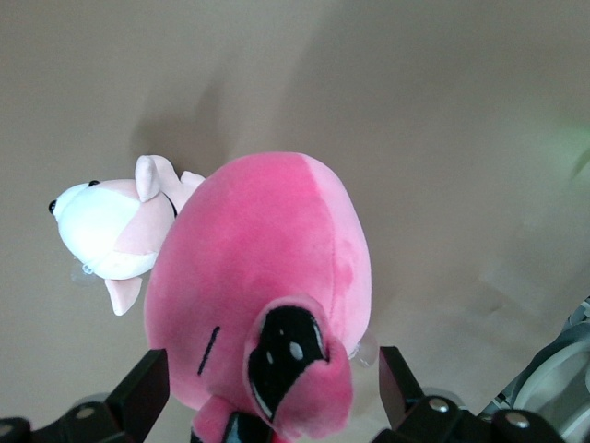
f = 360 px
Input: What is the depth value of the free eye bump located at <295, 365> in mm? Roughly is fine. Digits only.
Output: 128
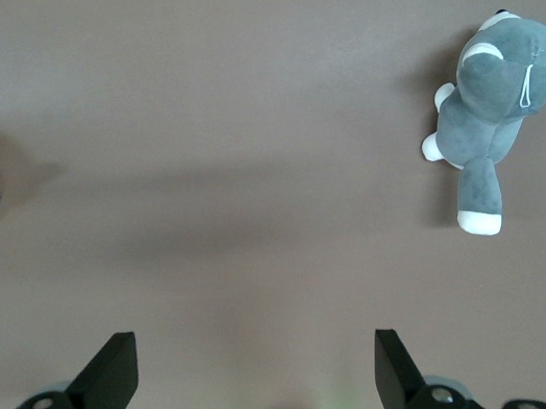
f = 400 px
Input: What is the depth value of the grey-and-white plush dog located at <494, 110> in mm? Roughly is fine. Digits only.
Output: 460
